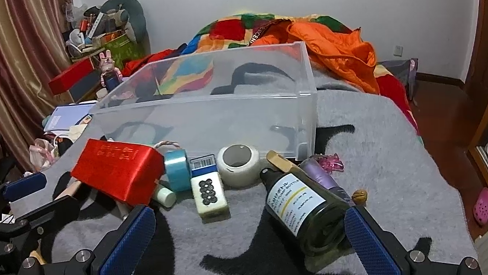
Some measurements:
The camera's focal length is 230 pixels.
Would it be wrong to deny that the red foil pouch is to the left of the mahjong-style tile near column 210, row 198, from the camera's perspective?
Answer:
yes
Suppose the red foil pouch and the mahjong-style tile near column 210, row 198 swapped spots. In the image, which side of the mahjong-style tile near column 210, row 198 would the red foil pouch then be on: left or right?
Answer:
right
